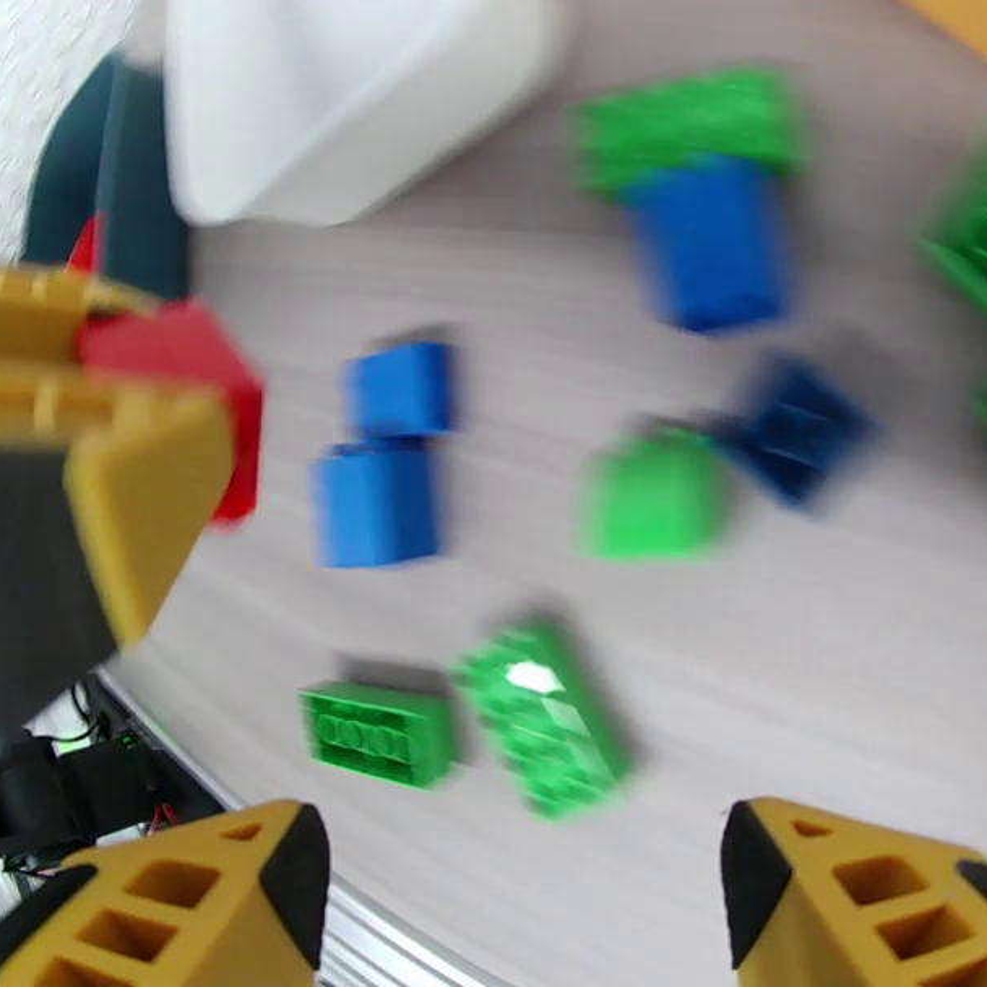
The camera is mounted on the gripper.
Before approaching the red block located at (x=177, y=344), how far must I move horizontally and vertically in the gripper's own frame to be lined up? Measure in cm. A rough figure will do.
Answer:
7cm to the left, 6cm up
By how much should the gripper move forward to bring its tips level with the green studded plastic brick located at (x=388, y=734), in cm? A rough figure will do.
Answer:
11cm
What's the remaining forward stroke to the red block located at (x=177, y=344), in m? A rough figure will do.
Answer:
0.06m
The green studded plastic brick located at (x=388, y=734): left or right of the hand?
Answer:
Left
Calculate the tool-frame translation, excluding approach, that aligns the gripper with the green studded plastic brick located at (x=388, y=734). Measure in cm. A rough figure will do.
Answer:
6cm to the left, 10cm down
